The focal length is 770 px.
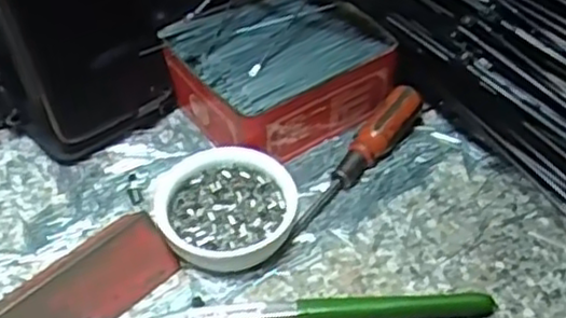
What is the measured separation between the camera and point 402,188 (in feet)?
1.474

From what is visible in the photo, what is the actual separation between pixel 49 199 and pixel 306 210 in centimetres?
14.6

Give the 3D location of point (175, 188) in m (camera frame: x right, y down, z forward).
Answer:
(-0.058, 0.016, 0.421)

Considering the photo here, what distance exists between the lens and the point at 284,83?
0.456 m

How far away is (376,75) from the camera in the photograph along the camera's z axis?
1.544 feet

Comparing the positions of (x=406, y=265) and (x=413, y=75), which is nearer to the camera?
(x=406, y=265)

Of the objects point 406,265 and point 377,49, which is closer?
point 406,265

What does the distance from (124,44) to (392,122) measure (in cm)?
16.4

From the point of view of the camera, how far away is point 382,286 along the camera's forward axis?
1.323 ft

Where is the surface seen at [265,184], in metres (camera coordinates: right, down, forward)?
(-0.009, 0.014, 0.429)

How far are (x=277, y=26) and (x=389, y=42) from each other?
2.90 inches

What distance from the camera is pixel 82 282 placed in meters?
0.386

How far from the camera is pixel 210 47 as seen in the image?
1.558ft

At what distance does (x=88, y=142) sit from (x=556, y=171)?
271 millimetres

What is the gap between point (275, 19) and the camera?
505mm

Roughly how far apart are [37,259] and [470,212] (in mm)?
239

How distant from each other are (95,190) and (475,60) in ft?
0.759

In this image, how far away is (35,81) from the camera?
43.1 cm

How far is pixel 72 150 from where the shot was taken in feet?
1.493

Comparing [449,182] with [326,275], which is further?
[449,182]

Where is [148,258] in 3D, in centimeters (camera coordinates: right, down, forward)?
(-6.9, 5.1, 40.4)
